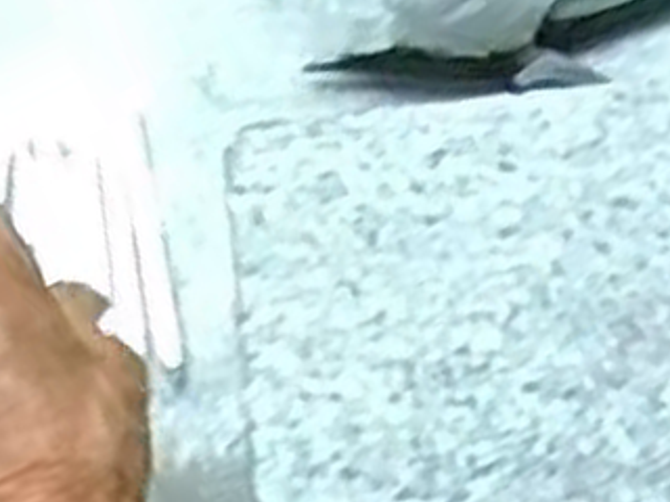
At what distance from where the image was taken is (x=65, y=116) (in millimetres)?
509

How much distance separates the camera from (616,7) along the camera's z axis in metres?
0.52

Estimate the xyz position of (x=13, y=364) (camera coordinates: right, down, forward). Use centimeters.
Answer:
(-6.8, 2.4, 36.7)

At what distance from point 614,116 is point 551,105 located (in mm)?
16

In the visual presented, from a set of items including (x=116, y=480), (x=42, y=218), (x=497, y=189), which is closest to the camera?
(x=116, y=480)

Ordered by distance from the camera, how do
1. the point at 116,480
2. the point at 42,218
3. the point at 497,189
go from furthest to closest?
the point at 42,218
the point at 497,189
the point at 116,480

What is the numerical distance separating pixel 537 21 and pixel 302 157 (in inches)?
5.08

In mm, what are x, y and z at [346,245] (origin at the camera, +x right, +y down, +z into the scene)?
(3, -1, 393)

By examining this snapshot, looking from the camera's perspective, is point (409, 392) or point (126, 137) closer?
point (409, 392)

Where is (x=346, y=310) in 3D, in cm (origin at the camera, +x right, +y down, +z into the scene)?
(0.3, 1.4, 38.4)

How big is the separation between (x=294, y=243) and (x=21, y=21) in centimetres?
17.4

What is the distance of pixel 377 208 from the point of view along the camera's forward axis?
1.308ft

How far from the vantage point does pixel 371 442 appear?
366 mm

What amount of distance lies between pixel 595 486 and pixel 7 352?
0.424ft

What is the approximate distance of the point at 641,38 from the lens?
514mm

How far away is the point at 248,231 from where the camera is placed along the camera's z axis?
0.40m

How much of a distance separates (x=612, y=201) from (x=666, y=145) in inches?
0.84

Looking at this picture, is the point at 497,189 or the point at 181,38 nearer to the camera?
the point at 497,189

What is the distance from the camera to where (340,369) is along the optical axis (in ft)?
1.23

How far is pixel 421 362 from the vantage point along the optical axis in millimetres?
376

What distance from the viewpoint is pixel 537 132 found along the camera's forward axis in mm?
407

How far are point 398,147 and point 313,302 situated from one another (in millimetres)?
48
